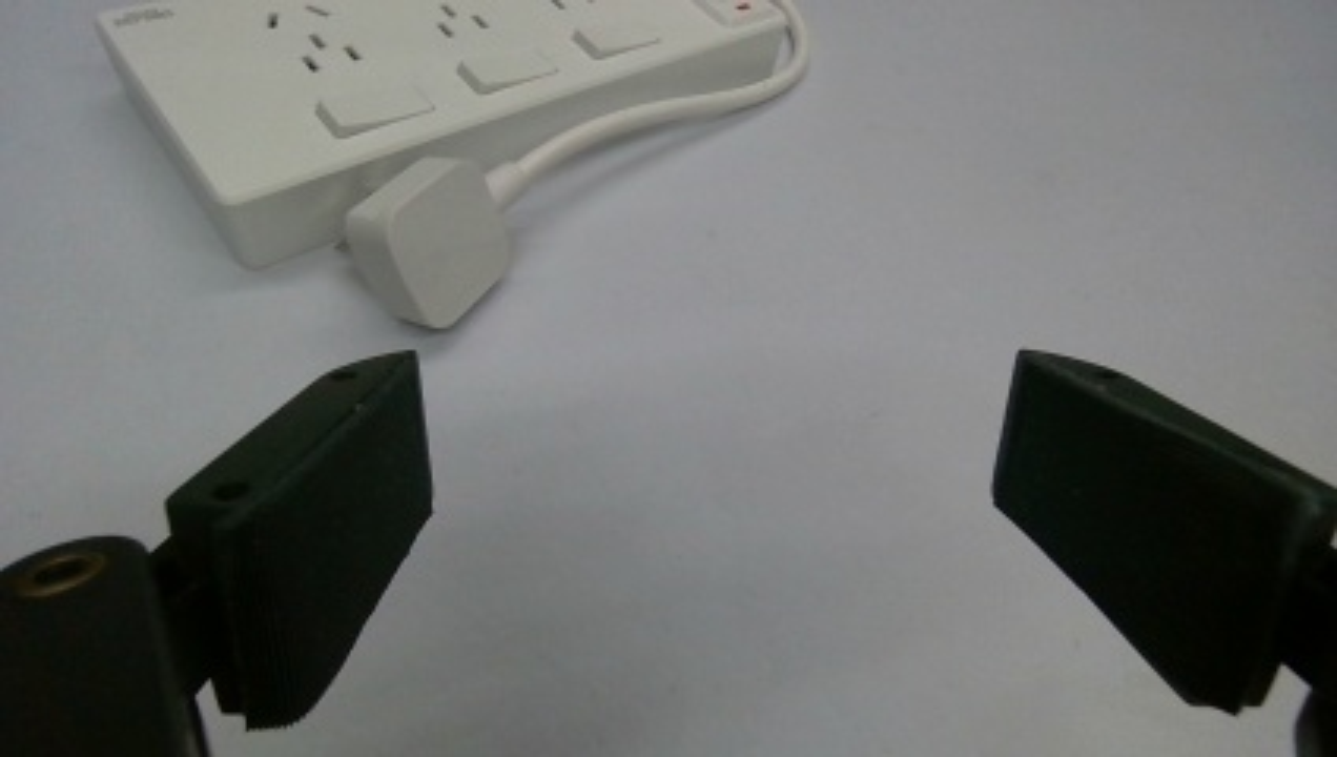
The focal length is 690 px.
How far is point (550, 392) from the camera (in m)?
0.182
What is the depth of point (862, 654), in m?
0.163
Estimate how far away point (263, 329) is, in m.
0.175
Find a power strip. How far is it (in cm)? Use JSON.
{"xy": [297, 93], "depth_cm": 19.0}
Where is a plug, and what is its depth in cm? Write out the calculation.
Pixel: (430, 241)
Edges: (372, 289), (493, 198)
Apparent size = sqrt((493 - 372)^2 + (289 - 198)^2) = 151 px
Actual size ≈ 3.9 cm
Depth = focal length * actual size / apparent size = 690 * 3.9 / 151 = 17.8 cm
